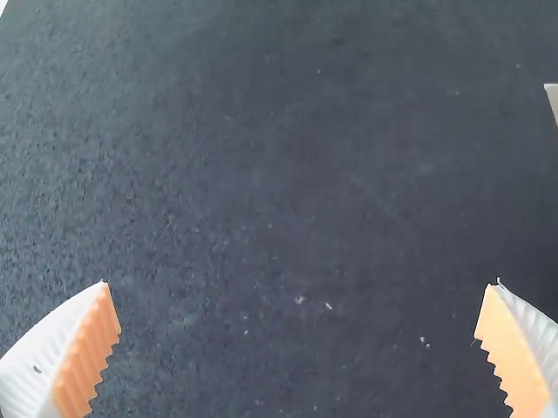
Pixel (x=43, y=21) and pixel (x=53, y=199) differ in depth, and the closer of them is pixel (x=53, y=199).
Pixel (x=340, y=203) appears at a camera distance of 0.298 meters.
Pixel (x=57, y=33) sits 0.361 meters from the camera.
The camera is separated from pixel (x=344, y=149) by 0.312 meters.
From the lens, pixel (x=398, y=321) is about 0.271 meters away.
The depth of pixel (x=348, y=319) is 0.272 meters.
